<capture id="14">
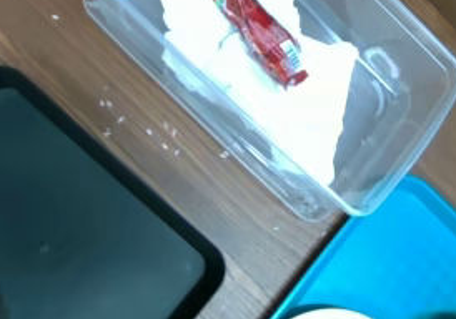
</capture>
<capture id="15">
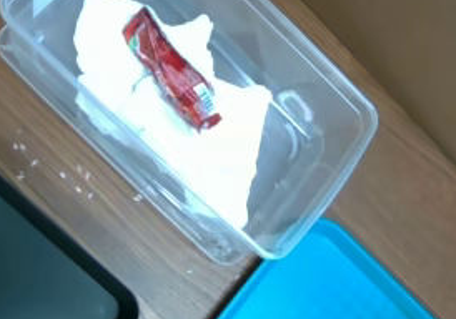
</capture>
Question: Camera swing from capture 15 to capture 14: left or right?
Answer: left

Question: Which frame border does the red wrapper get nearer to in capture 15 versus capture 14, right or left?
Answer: left

